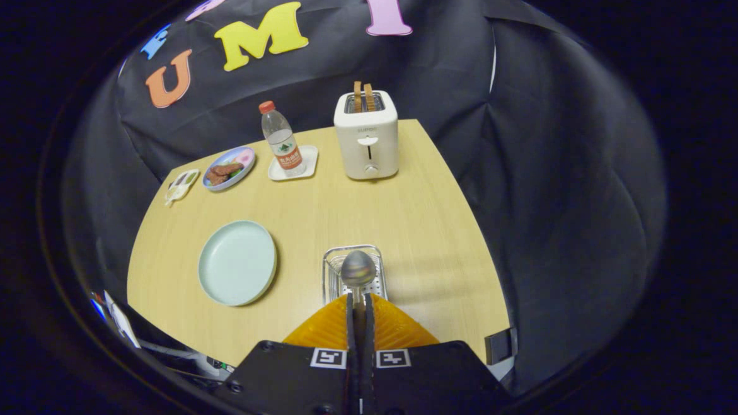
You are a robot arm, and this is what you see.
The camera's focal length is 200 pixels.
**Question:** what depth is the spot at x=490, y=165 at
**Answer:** Approximately 753 mm.

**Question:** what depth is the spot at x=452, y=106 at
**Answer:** Approximately 681 mm.

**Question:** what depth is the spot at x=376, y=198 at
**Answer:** Approximately 425 mm.

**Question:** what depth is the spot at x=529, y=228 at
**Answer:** Approximately 571 mm.

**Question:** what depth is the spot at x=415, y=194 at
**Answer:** Approximately 420 mm.

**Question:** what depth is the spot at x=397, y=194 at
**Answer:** Approximately 425 mm.

